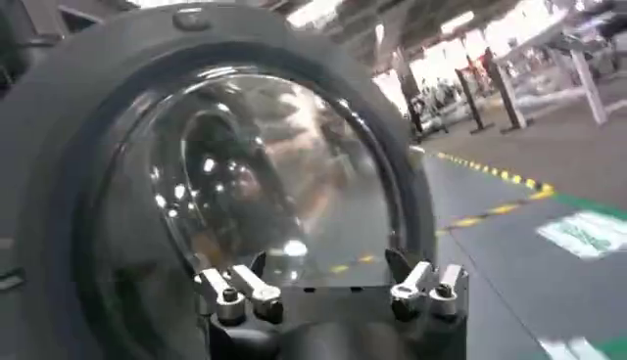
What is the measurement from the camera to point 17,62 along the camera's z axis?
1.303 feet

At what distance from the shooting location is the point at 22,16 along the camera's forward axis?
0.405 m

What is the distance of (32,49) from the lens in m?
0.404

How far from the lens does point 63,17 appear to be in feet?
1.466
